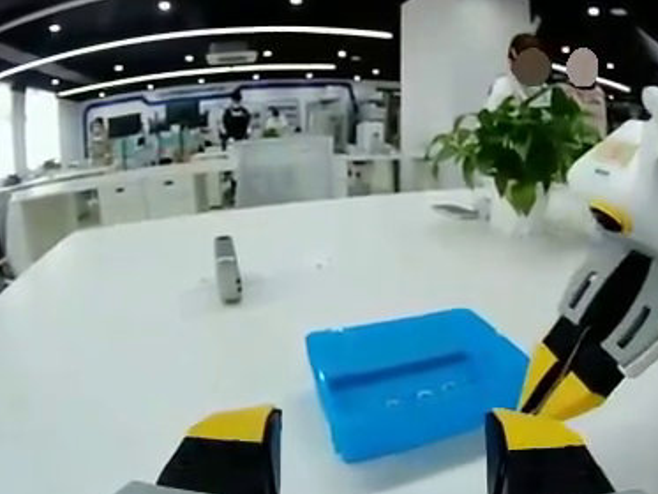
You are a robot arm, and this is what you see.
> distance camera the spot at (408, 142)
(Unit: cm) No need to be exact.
The spot at (408, 142) sits about 350 cm away.
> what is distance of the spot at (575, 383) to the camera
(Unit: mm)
165 mm.
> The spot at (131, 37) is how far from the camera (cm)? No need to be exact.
It's roughly 385 cm from the lens.
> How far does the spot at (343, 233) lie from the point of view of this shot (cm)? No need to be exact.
The depth is 84 cm.
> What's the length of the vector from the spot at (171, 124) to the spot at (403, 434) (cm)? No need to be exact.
The distance is about 544 cm.
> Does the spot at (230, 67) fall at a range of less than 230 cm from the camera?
no
